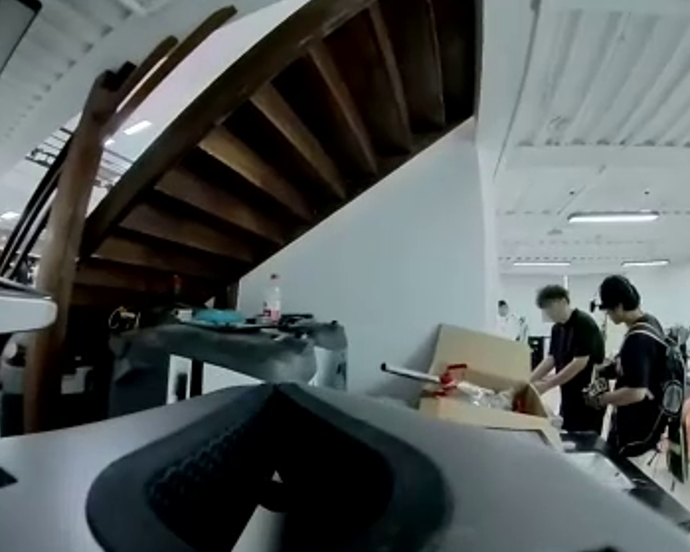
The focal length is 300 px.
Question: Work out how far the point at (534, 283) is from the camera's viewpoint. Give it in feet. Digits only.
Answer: 19.5

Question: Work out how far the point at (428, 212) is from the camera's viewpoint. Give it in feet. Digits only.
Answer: 6.5

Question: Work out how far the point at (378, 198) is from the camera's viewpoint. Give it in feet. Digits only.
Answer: 6.7

